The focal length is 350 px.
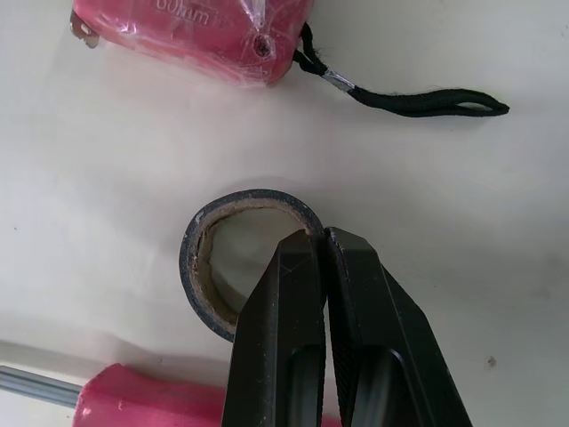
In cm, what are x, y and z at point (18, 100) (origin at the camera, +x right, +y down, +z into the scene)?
(-8.0, -3.4, 10.4)

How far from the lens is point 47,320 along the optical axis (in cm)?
10.5

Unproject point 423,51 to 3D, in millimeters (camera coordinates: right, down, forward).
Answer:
(41, -47, 100)

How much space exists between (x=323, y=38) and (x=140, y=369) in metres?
0.111

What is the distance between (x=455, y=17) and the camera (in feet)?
0.329

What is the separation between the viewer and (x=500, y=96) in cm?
10.0

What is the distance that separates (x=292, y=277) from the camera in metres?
0.074

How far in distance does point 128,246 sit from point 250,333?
0.190 feet

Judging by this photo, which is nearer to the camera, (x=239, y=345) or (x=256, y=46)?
(x=239, y=345)

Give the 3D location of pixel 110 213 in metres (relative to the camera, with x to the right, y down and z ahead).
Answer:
(-0.052, 0.000, 0.104)

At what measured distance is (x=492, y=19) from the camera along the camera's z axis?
100 millimetres

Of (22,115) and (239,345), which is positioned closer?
(239,345)

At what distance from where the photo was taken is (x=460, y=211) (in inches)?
3.97

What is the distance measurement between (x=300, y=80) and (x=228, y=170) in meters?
0.033

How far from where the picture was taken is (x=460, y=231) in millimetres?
101

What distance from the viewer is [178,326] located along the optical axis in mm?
103

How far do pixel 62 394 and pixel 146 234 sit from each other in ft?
0.177

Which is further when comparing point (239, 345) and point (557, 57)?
point (557, 57)

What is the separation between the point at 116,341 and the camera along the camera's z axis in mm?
104

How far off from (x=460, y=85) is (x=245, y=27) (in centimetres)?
6.3
